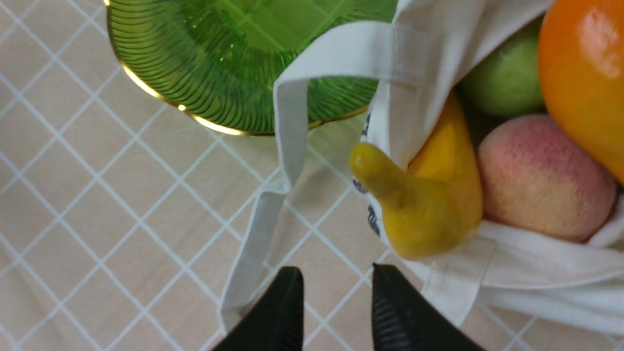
So how far is the spot at pixel 15,33 from the peach at 540,180? Use centimeters.
35.0

which of the peach at 540,180 and the spot at pixel 241,202 does the camera see from farther away
spot at pixel 241,202

what depth is the spot at pixel 463,51 at
Use centimeters.
21.9

closer to camera: the spot at pixel 246,60 or the spot at pixel 441,30?
spot at pixel 441,30

Estimate the distance that separates the spot at pixel 83,234 and the spot at pixel 246,60. Use centimeters.
15.6

Range to the spot at pixel 15,33? Use centimeters.
31.0

In this picture, how far from the camera is the spot at pixel 83,234? Use centimeters.
29.0

